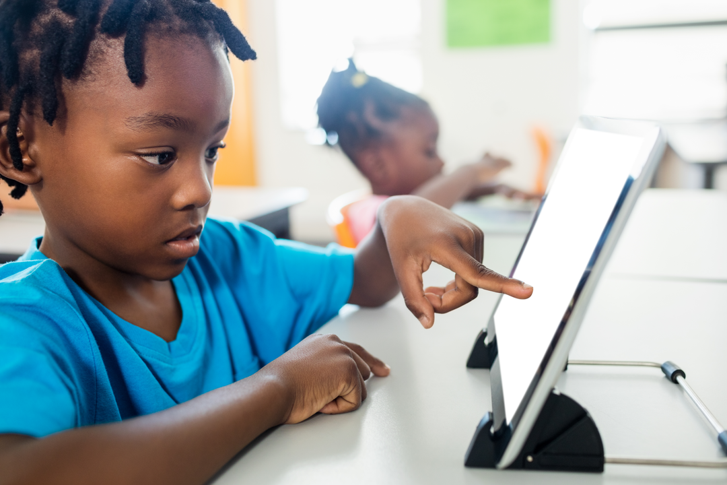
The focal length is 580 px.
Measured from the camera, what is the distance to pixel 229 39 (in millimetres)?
734

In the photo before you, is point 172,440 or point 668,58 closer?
point 172,440

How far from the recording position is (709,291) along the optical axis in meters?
0.97

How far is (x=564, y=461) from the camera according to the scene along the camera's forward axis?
450 mm

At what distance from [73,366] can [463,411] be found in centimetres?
37

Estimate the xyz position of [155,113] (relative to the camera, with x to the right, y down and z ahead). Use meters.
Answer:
(-0.21, -0.13, 0.59)

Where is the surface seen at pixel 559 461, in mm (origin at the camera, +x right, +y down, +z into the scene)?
(152, 170, 449)

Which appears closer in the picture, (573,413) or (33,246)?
(573,413)

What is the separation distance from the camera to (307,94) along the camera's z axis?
4.05m

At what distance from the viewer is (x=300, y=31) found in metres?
3.96

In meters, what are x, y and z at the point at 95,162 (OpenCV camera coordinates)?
(-0.27, -0.08, 0.59)

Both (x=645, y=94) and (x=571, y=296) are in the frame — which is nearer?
(x=571, y=296)

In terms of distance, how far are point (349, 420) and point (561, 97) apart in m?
3.38

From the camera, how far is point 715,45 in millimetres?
3266

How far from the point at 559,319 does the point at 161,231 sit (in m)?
0.43

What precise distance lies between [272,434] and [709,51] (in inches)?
143

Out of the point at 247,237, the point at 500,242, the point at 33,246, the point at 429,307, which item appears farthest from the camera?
the point at 500,242

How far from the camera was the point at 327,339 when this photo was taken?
62 centimetres

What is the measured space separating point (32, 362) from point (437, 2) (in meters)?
3.57

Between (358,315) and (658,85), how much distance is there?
3183mm

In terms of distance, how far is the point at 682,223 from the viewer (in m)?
1.50

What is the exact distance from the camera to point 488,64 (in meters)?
3.57

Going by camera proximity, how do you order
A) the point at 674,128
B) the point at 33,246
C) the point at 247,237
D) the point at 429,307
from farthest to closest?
1. the point at 674,128
2. the point at 247,237
3. the point at 33,246
4. the point at 429,307
